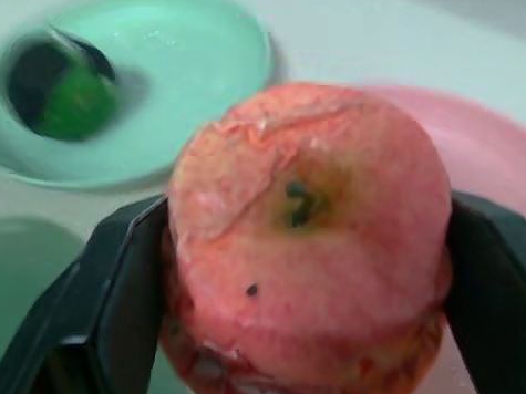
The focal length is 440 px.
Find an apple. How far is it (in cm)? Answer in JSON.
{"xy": [307, 265], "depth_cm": 7.0}
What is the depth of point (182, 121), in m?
0.262
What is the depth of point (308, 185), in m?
0.078
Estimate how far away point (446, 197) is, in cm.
7.9
